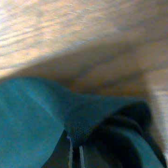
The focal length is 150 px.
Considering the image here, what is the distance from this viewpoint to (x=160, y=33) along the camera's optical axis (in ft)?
0.437

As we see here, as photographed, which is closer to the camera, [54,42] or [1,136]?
[54,42]

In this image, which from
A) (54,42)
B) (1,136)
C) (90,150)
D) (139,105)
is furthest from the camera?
(1,136)

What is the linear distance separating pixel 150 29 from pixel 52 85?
0.351ft

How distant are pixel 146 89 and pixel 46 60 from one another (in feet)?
0.354

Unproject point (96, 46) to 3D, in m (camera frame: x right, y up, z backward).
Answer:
(0.012, 0.036, -0.150)

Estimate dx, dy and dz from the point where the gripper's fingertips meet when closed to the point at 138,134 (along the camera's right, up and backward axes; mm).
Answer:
(54, -11, -43)

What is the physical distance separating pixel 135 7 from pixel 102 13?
0.030 metres

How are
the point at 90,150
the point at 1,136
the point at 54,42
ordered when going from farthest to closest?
the point at 1,136 > the point at 54,42 > the point at 90,150

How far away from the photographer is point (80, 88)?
160 millimetres

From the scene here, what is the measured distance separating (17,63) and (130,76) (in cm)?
13.0

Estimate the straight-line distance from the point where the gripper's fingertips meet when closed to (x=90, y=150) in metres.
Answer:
0.028

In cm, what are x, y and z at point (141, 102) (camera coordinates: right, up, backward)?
(5.2, -1.6, -14.1)

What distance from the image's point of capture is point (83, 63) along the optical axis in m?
0.156

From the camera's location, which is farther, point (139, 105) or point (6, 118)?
point (6, 118)

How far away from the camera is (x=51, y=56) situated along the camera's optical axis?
0.165 m

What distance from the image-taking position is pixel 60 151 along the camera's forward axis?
0.066 meters

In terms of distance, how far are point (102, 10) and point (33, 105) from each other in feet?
0.398

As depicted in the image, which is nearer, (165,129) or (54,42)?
(165,129)

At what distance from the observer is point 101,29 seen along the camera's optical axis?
0.481 ft

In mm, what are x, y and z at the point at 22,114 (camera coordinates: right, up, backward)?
(-72, -36, -172)

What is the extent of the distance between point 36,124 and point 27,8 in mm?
131

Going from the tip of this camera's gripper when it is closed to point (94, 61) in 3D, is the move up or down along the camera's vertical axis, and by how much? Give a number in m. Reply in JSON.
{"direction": "up", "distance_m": 0.057}

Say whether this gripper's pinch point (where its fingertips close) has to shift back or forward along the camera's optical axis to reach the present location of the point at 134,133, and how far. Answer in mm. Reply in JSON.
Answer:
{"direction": "forward", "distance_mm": 41}

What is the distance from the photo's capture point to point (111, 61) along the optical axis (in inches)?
5.81

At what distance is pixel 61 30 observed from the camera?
158 millimetres

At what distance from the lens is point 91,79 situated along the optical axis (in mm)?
155
